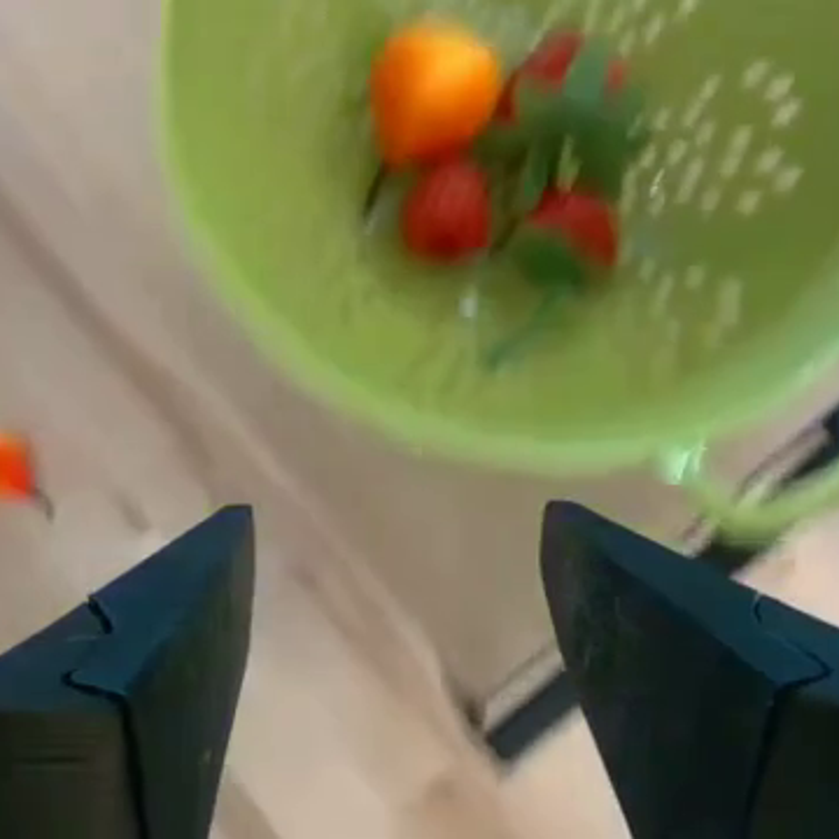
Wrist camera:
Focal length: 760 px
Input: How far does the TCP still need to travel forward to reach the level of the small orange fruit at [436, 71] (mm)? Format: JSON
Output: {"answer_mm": 98}
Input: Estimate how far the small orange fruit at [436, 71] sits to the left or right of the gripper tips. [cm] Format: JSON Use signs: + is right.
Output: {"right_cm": 1.2}
